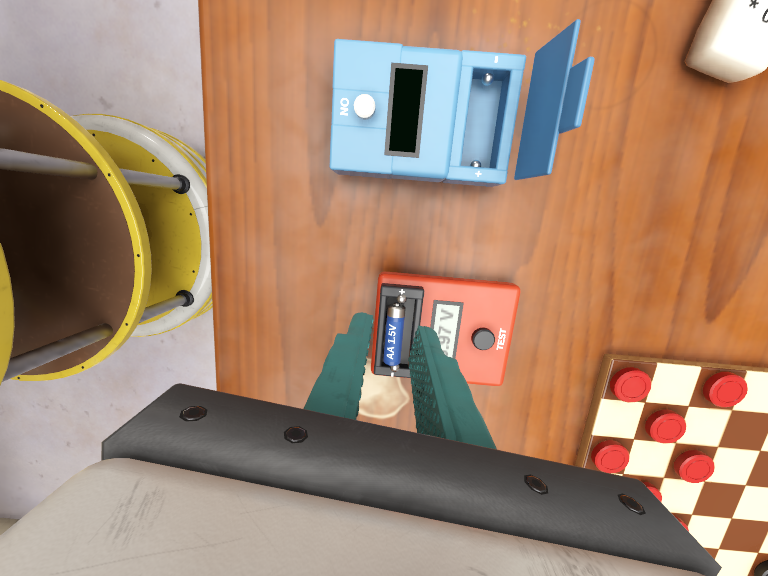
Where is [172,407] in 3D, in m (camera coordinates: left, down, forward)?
(0.042, 0.024, 0.063)

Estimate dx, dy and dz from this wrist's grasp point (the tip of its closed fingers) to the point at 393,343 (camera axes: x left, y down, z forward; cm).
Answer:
(-0.3, 1.3, 5.8)

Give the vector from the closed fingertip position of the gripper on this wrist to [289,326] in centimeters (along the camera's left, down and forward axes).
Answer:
(8.9, 0.5, 9.5)

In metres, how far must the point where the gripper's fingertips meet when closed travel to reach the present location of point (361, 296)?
0.092

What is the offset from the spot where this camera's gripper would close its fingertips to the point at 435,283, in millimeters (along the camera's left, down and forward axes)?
(-37, -33, 64)

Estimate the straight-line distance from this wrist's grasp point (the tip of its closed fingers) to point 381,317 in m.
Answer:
0.062

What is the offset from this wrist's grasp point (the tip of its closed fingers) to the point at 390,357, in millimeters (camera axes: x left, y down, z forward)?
(-1, 25, 61)

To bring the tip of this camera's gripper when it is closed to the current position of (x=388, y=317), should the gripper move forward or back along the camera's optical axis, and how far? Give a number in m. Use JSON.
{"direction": "forward", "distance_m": 0.057}

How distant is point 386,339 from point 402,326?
16mm

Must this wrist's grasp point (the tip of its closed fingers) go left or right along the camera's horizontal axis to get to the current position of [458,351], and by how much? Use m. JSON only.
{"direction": "right", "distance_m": 0.058}

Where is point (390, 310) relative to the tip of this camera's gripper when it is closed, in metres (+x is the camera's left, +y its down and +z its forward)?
(-0.001, -0.013, 0.055)

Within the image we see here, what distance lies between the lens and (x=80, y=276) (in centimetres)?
59.7

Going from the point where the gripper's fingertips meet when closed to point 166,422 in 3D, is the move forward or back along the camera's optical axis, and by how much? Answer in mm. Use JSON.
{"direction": "back", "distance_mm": 125}

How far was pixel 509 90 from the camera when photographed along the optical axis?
0.675 ft

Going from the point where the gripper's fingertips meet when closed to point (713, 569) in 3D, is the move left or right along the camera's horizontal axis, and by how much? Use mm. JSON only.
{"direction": "right", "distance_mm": 54}

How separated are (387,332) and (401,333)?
0.011 m

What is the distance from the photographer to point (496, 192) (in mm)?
247

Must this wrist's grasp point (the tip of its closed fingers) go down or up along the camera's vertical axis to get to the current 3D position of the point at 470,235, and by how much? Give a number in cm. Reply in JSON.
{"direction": "up", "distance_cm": 7.3}

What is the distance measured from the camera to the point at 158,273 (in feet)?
2.764

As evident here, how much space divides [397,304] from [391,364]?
4.8 cm
